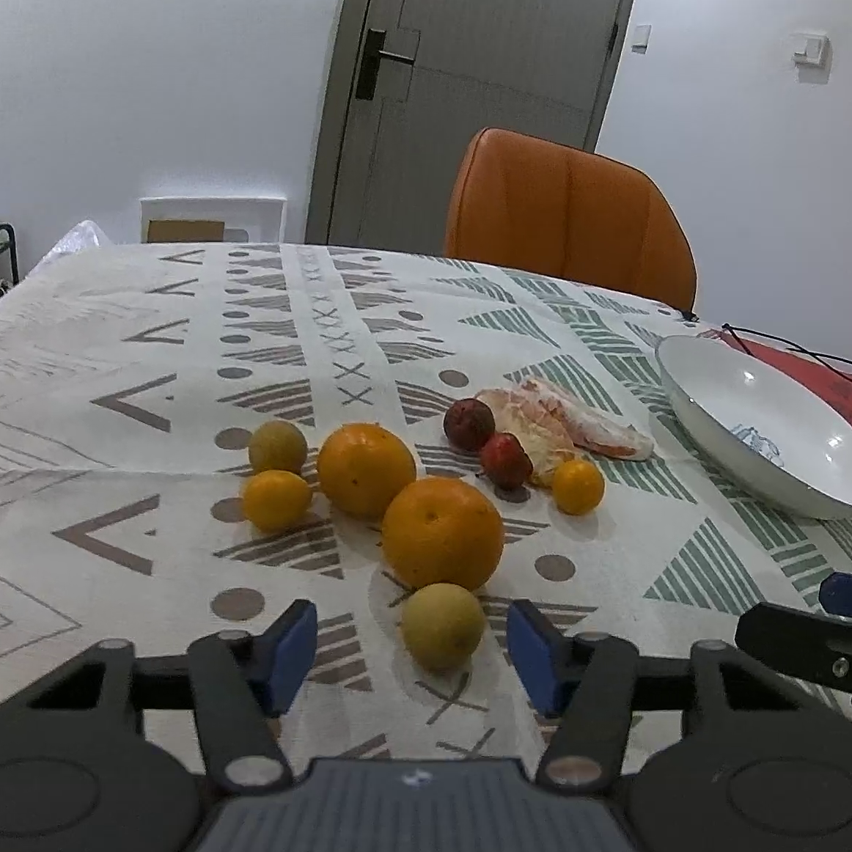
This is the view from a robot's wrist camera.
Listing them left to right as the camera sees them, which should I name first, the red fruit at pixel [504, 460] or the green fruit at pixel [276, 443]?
The green fruit.

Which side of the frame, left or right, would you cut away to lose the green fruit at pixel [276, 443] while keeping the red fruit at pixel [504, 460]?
Left.

